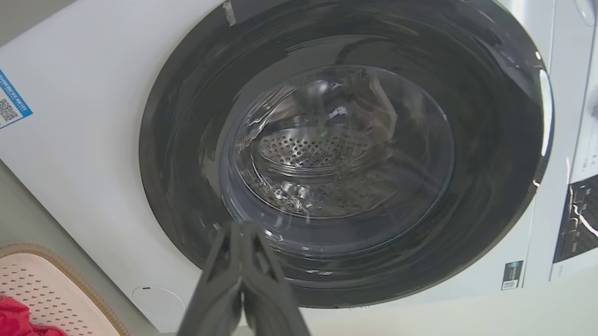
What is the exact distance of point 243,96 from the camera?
0.365 metres

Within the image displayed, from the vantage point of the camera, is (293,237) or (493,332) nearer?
(293,237)

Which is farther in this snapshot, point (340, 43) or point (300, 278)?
point (300, 278)

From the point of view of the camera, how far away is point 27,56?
12.85 inches

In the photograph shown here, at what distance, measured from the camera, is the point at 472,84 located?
1.189 ft

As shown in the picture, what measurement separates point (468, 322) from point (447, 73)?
126.2 cm

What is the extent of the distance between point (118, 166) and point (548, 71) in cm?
48.9

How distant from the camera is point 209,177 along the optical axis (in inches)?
16.65

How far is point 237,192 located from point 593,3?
41.2 centimetres

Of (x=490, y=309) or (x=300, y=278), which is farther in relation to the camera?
(x=490, y=309)

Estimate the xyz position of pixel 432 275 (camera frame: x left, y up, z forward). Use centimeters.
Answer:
(-19.1, -15.7, 51.1)

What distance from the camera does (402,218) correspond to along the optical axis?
504 millimetres

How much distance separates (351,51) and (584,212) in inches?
15.46

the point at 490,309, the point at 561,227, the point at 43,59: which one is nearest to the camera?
the point at 43,59

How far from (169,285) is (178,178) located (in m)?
0.258

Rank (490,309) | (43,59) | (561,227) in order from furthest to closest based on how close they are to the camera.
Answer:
(490,309)
(561,227)
(43,59)

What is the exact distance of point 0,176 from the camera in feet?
1.341

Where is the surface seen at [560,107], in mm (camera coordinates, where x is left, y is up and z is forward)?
(-268, 62, 384)

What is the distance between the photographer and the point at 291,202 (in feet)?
1.684

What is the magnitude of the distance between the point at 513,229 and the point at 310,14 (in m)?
0.400

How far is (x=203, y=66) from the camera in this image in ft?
1.064

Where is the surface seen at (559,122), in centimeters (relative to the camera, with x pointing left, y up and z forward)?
(-27.4, 4.8, 39.5)

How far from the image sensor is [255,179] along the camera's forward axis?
1.553 ft
